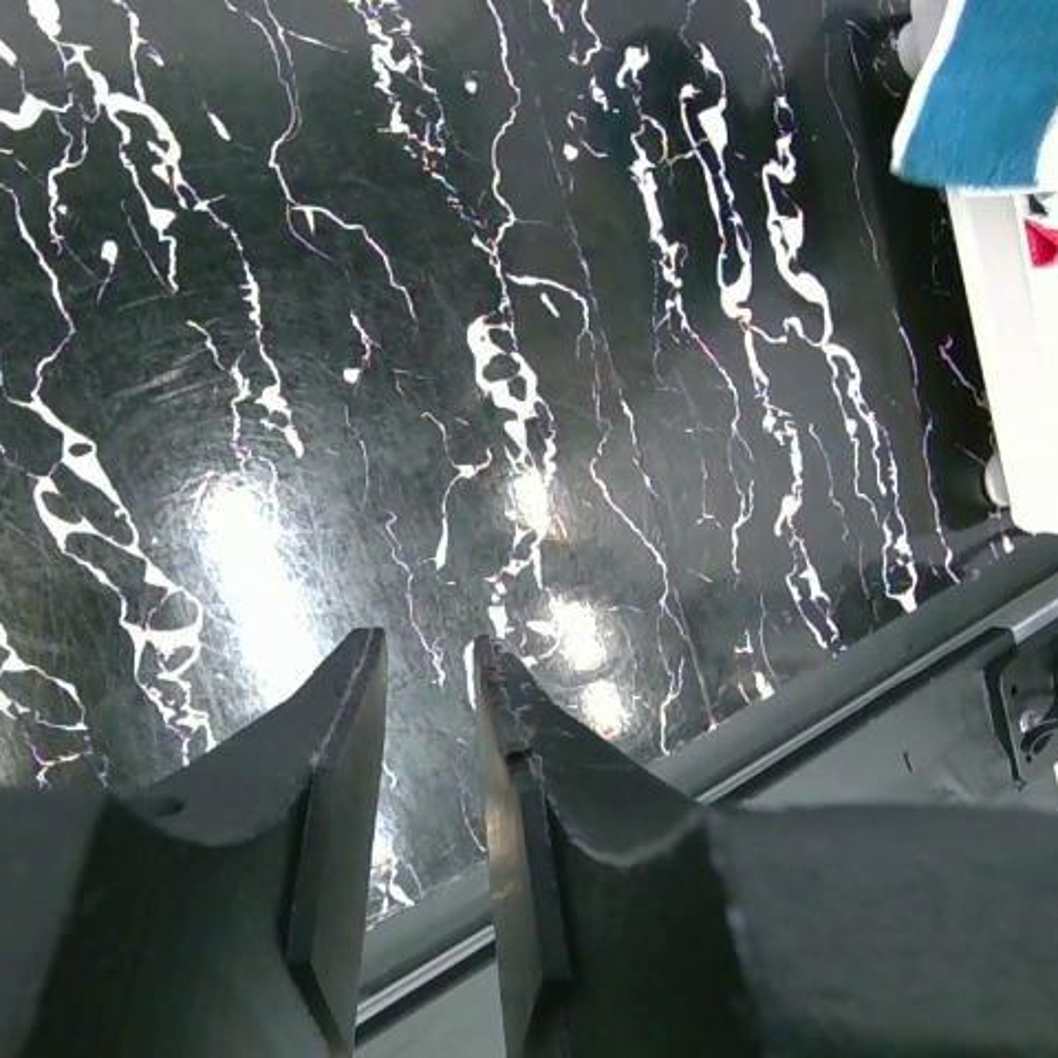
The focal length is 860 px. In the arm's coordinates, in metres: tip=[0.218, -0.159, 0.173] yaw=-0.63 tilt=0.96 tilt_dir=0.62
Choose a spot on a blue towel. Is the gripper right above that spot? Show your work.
Blue towel: at (1026, 98)
Spot straight below the gripper: (236, 598)
Error right in the image ≈ 0.271 m
Error up in the image ≈ 0.193 m
Image right, in the arm's axes = (cos(yaw), sin(yaw)) = (cos(-0.63), sin(-0.63)) = (0.808, -0.589)
Image up, in the arm's axes = (-sin(yaw), cos(yaw)) = (0.589, 0.808)
Move = error right × image right + error up × image up = 0.271 × (0.808, -0.589) + 0.193 × (0.589, 0.808) = (0.333, -0.004) m
New position = tip + move = (0.218, -0.159) + (0.333, -0.004) = (0.551, -0.163) m
Length of the move = √(0.333² + (-0.004)²) = 0.333 m
Lined up (within 0.02 m)? 0.333 ≥ 0.02, so no
